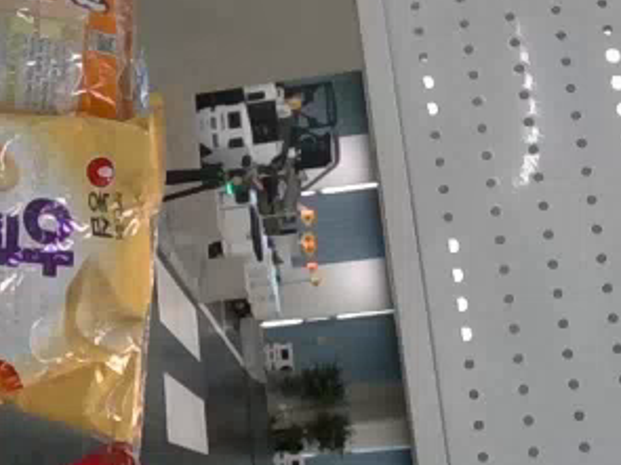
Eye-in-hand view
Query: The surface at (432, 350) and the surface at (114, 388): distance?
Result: Roughly 16.8 cm in a straight line.
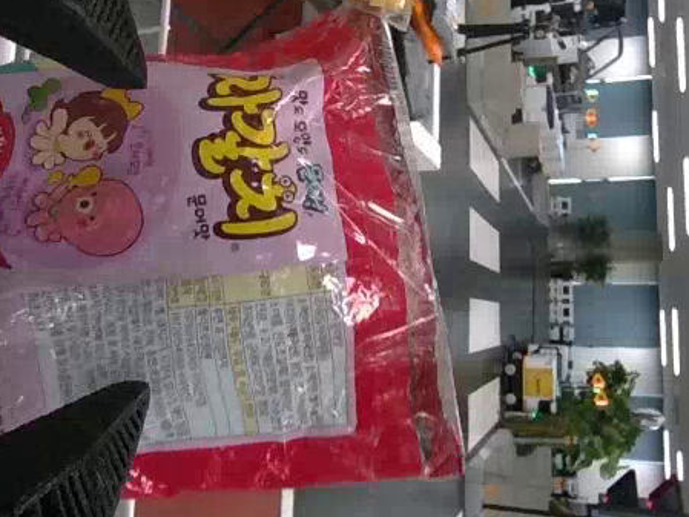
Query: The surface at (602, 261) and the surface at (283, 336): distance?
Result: Roughly 700.9 cm in a straight line.
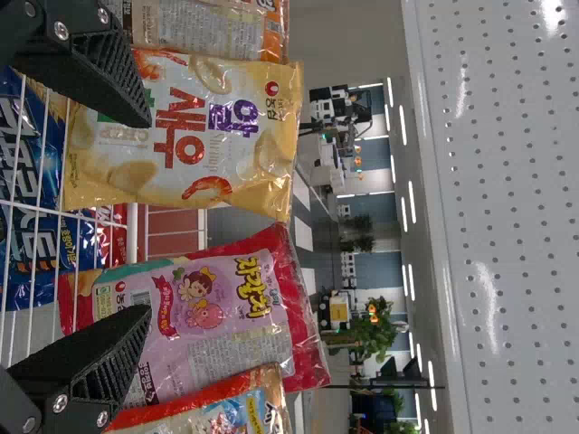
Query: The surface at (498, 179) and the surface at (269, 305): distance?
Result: Roughly 26.3 cm in a straight line.
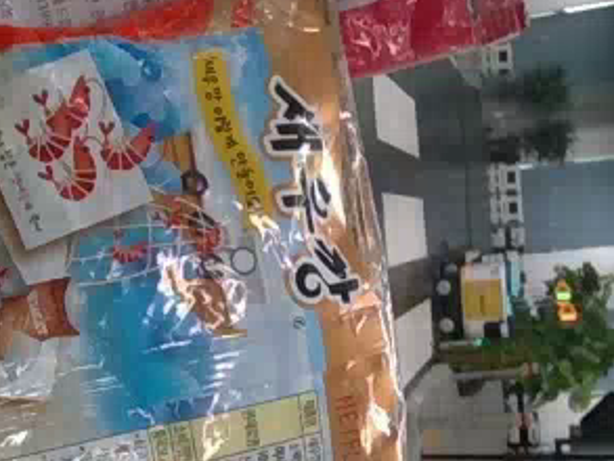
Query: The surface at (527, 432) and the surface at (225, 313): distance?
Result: Roughly 667.0 cm in a straight line.
